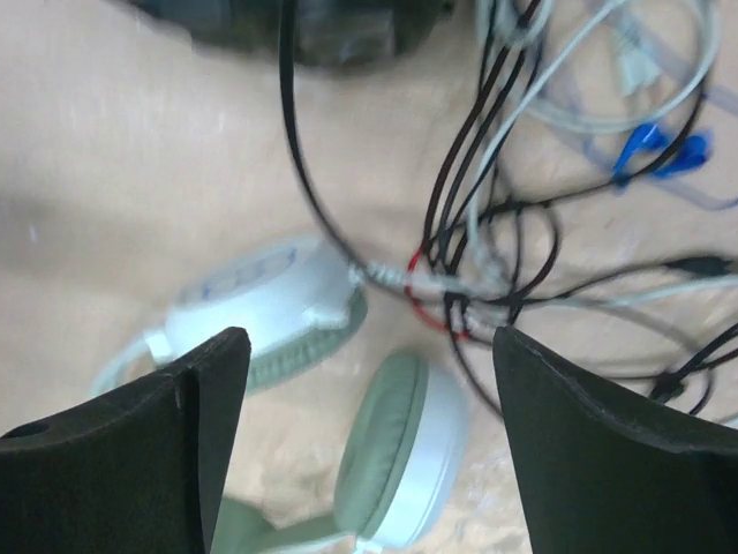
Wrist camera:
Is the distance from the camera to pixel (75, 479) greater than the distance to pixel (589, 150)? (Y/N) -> N
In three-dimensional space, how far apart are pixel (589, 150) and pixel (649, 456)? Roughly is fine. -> 10 inches
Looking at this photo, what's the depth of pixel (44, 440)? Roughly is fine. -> 3 inches
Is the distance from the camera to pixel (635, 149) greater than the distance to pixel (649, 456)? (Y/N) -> Y
